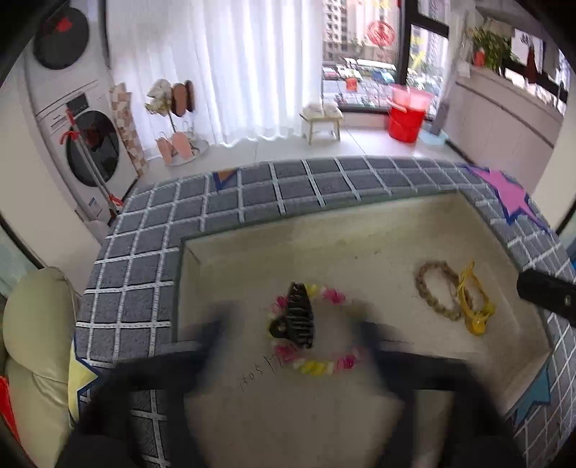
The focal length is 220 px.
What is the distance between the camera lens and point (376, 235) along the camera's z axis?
0.640 ft

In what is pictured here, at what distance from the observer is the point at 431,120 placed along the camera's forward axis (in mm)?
1487

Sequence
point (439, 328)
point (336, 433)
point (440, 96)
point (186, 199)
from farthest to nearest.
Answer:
point (440, 96), point (186, 199), point (439, 328), point (336, 433)

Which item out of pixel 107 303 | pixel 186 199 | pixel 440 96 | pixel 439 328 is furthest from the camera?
pixel 440 96

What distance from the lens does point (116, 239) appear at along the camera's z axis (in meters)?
0.21

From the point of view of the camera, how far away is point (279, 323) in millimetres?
139

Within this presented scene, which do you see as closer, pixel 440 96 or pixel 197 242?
pixel 197 242

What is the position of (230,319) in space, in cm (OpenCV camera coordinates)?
(-4.4, 5.4, 15.2)

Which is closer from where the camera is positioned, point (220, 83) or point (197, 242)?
point (197, 242)

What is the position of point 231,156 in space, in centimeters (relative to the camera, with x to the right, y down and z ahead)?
(-41.5, -63.2, 143.4)

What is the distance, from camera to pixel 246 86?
1.23 meters

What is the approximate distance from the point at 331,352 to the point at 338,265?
0.07 metres

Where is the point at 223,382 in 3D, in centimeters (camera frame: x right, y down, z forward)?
(-4.5, 9.0, 12.3)

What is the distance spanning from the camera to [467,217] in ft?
0.61

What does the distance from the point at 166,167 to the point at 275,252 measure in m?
1.67

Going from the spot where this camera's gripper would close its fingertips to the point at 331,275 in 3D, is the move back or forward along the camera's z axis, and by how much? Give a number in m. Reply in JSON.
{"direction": "forward", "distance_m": 0.042}

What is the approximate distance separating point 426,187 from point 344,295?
0.20 metres

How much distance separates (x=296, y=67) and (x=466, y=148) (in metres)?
1.48

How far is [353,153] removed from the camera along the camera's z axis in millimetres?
1385

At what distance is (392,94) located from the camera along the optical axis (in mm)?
1288

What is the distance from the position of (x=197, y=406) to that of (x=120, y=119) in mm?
1726

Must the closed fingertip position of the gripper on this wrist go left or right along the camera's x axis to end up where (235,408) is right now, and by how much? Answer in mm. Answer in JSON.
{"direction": "left", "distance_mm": 35}

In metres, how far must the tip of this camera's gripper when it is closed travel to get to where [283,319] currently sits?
0.02

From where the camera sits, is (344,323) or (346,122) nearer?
(344,323)

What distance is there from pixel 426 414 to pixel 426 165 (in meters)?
0.33

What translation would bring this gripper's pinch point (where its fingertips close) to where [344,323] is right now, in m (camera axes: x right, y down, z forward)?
(0.038, 0.018, 0.014)

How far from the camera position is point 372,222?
0.629 feet
